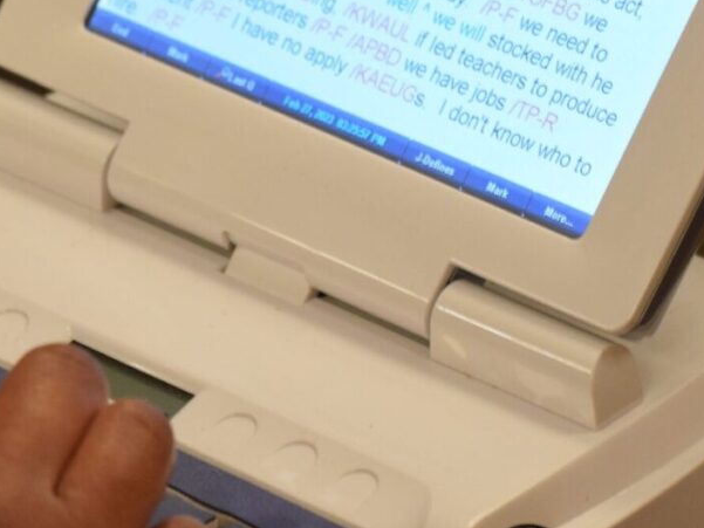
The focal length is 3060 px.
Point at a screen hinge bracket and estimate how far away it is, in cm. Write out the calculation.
Location: (532, 355)
Opposite edges: (433, 312), (637, 400)
Size in the image = √((637 - 433)² + (400 - 312)²) = 222 px
Physical size ≈ 6.2 cm
Distance from the camera = focal length · physical size / size in the image = 3060 · 6.2 / 222 = 85.5 cm
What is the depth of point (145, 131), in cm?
92.5
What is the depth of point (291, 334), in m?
0.894
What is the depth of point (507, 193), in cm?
86.5
